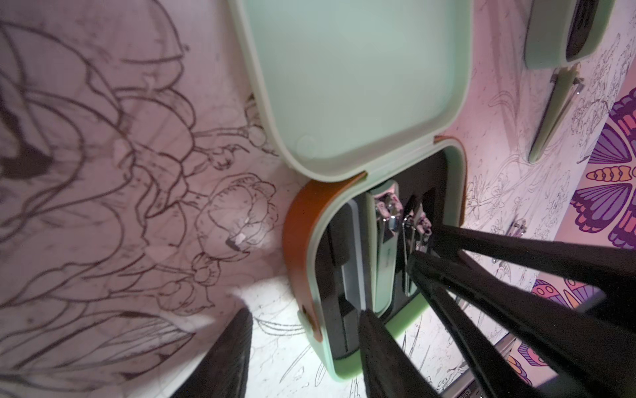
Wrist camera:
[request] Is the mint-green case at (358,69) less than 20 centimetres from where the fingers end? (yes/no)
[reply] yes
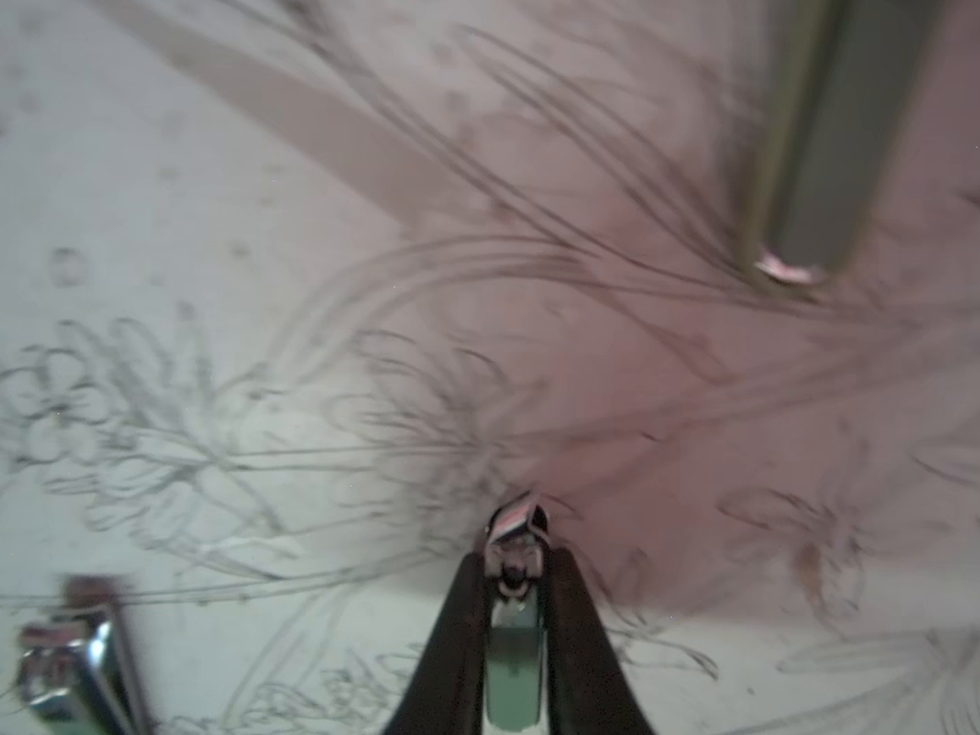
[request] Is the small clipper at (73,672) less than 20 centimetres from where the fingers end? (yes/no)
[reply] yes
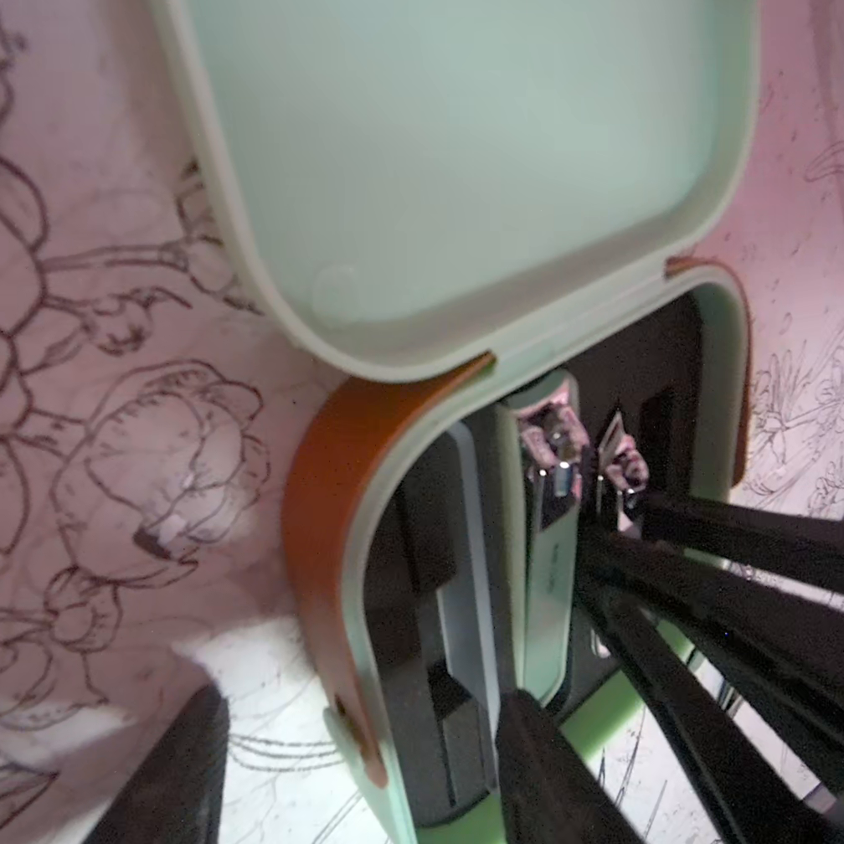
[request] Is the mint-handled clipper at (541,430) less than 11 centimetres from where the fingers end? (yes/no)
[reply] yes
